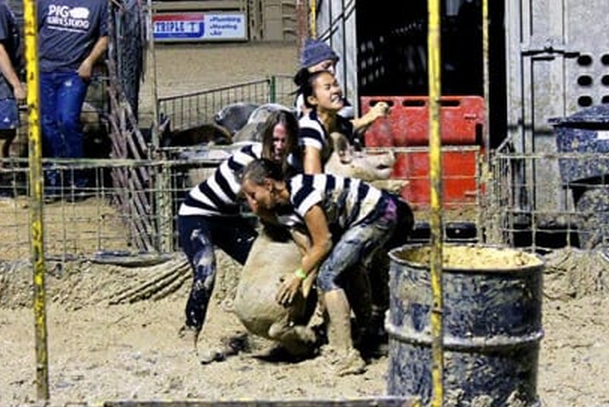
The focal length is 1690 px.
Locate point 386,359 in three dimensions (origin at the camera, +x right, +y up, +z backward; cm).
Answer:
(41, -79, -857)

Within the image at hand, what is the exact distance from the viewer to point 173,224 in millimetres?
10469

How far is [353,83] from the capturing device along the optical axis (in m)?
13.3

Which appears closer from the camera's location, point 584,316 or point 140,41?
point 584,316

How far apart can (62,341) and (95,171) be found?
2698mm

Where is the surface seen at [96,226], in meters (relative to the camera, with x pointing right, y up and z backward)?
(-1.33, -0.14, -10.82)

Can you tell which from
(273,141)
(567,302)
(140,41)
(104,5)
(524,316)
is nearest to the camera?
(524,316)

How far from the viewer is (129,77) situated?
12702 mm

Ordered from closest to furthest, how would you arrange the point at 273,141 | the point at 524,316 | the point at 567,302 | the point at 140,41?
the point at 524,316, the point at 273,141, the point at 567,302, the point at 140,41

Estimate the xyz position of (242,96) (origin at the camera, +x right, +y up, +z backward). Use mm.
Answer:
(-672, 1149, -18201)

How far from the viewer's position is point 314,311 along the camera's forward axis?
8.66 meters

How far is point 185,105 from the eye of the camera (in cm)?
1805

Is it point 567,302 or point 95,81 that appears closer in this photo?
point 567,302

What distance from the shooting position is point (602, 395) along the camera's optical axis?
7844mm

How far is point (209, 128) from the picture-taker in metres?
13.2

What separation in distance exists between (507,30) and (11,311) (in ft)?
14.3

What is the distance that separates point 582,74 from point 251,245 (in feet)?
13.0

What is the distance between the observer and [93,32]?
11.7 m

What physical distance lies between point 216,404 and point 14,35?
733cm

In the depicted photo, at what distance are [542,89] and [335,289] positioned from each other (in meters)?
4.30

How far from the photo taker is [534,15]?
12.0m

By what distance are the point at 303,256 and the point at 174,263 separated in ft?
5.89

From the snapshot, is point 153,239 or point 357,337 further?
point 153,239
